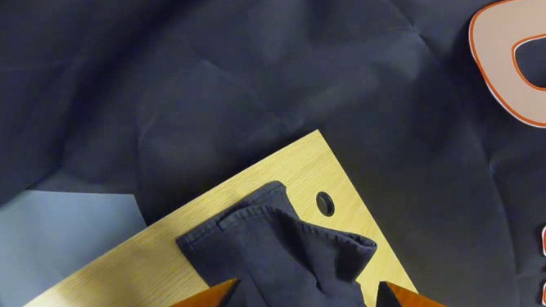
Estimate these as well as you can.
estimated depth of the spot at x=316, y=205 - 52.2 centimeters
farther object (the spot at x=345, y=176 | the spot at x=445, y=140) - the spot at x=345, y=176
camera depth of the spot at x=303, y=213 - 48.5 centimeters
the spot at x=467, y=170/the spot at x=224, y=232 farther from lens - the spot at x=467, y=170
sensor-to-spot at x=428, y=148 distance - 45.6 centimeters
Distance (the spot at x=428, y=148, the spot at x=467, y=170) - 9.5 centimeters
